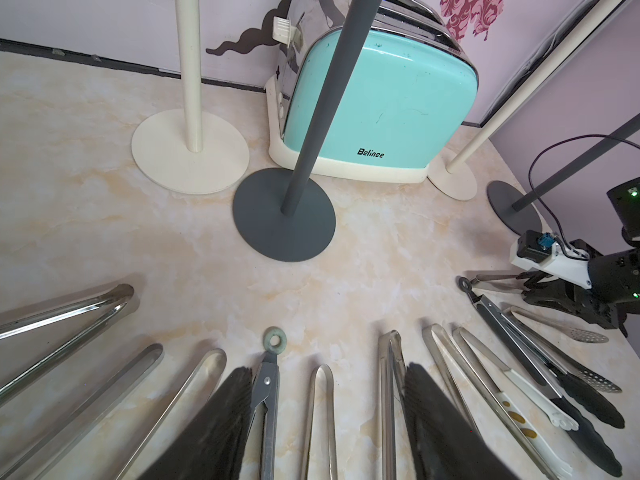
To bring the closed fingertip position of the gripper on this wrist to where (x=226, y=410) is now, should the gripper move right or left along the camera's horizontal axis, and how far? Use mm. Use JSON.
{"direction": "left", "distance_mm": 26}

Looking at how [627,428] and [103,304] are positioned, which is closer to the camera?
[103,304]

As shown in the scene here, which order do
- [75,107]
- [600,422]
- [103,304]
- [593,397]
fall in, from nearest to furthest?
[103,304], [75,107], [593,397], [600,422]

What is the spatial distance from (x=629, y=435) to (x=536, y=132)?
598mm

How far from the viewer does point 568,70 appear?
23.35 inches

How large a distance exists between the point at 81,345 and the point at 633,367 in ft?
2.628

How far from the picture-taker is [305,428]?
0.845 feet

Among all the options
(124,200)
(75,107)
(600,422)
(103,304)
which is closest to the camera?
(103,304)

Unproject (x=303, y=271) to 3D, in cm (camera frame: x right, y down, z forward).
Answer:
(-2.0, 3.6, 33.1)

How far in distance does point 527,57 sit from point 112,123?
0.869 metres

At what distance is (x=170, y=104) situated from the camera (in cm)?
37.5

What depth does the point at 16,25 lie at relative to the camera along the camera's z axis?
339 millimetres

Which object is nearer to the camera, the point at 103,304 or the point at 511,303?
the point at 103,304

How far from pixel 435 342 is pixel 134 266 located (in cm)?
34.7

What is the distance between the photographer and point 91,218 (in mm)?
275

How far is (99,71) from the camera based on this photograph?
1.177ft

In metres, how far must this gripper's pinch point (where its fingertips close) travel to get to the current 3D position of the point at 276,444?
0.195

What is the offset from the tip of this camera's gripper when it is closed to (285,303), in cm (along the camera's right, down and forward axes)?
(-4.1, 1.9, 20.9)

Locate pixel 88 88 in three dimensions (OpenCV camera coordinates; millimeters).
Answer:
(-296, -182, 341)

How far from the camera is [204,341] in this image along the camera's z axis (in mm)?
261

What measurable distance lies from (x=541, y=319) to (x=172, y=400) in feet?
1.714

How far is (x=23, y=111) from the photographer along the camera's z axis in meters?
0.299

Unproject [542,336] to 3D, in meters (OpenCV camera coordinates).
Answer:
(0.335, 0.136, 0.401)

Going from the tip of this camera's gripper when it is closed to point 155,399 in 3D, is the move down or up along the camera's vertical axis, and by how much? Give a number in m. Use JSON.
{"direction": "down", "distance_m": 0.077}

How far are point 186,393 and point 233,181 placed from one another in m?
0.226

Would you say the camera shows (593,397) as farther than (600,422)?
No

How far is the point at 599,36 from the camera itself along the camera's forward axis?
0.543m
